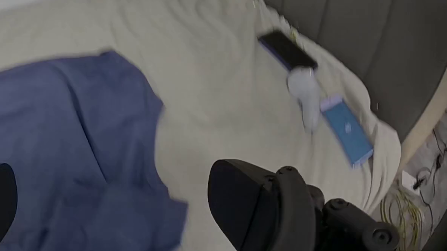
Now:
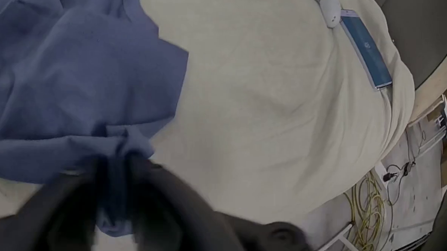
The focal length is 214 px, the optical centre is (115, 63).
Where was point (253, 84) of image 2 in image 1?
hidden
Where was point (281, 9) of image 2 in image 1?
[264, 133]
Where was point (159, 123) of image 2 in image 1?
[171, 249]
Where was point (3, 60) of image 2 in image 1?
[69, 213]
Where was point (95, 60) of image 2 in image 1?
[130, 213]
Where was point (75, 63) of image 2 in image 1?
[118, 216]
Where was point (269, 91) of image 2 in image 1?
hidden
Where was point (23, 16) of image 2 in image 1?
[76, 182]
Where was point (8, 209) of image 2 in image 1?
out of view
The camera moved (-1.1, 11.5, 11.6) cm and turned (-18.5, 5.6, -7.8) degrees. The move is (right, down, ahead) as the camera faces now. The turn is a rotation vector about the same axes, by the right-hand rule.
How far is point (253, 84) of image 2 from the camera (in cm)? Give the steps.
Match in image 1: hidden, so can't triangulate
Depth by eye: about 16.2 cm
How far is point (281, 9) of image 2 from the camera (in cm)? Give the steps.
Match in image 1: (264, 133)
Lens distortion: too large to triangulate
Depth by eye: about 21.7 cm
